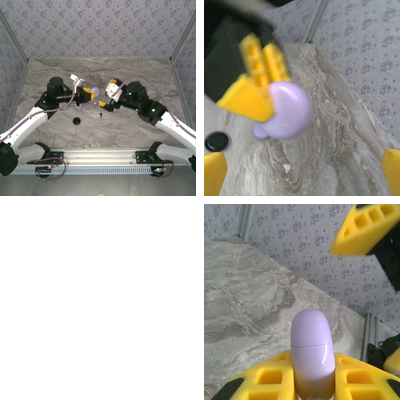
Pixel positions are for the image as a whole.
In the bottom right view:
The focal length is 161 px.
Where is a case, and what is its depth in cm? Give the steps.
Pixel: (313, 353)
Edge pixels: (291, 357), (333, 352)
Span in the image = sqrt((333 - 291)^2 + (357 - 352)^2) = 42 px
True span ≈ 1.9 cm
Distance from the camera = focal length * true span / span in the image = 161 * 1.9 / 42 = 7.3 cm
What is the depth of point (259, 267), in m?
0.64
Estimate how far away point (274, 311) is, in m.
0.50
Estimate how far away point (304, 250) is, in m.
0.74
